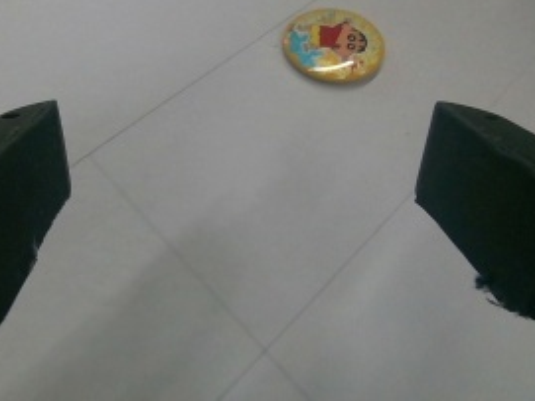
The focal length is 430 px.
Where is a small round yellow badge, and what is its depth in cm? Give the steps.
Position in the image: (332, 40)
Opposite edges: (283, 46), (383, 46)
Size in pixels = 383 - 283 = 100 px
Actual size ≈ 4.4 cm
Depth = focal length * actual size / size in pixels = 430 * 4.4 / 100 = 18.9 cm
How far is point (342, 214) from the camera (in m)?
0.153
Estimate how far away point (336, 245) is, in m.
0.147
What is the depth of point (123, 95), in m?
0.177
